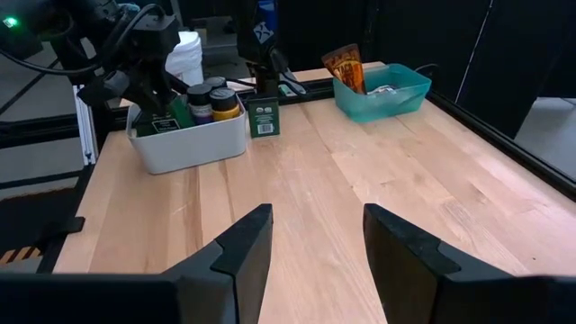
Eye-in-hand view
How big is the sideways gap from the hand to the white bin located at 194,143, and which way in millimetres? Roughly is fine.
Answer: 174 mm to the left.
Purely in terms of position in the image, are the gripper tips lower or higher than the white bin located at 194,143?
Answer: Lower.
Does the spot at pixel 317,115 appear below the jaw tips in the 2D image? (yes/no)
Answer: No.
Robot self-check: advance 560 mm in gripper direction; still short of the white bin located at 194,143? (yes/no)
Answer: No.
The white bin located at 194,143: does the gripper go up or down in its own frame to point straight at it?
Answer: Down.
